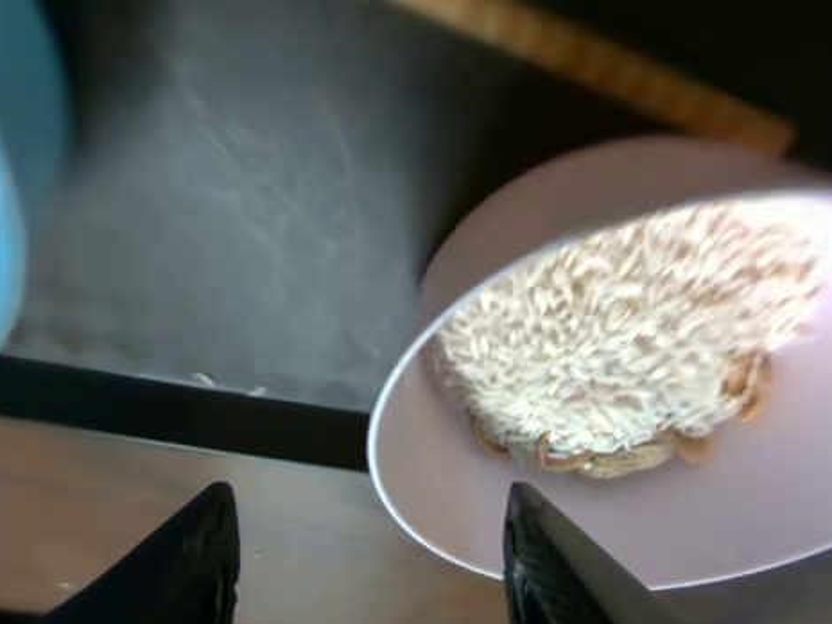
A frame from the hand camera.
**In this wrist-cam shot, is the bowl @ x=822, y=468 on the left or the right side of the fingers?**
right

**How much reach is still needed along the approach axis to get level with the bowl @ x=822, y=468? Report lengths in centimetres.**
5.1

